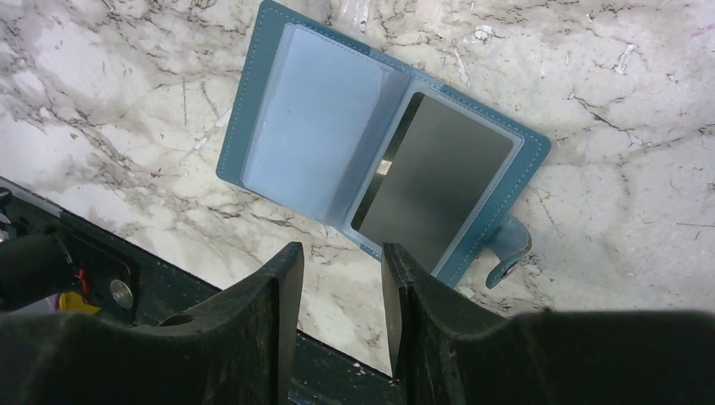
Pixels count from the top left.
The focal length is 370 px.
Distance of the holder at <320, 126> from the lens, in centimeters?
Depth: 19.4 cm.
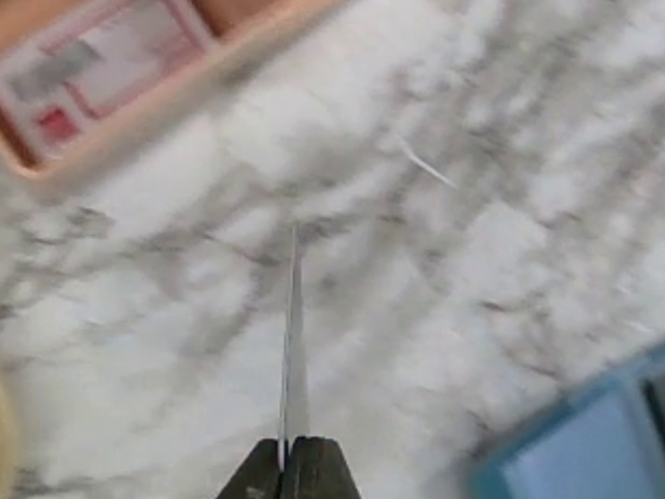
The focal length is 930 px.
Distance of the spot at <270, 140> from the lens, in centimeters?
Depth: 33.2 cm.
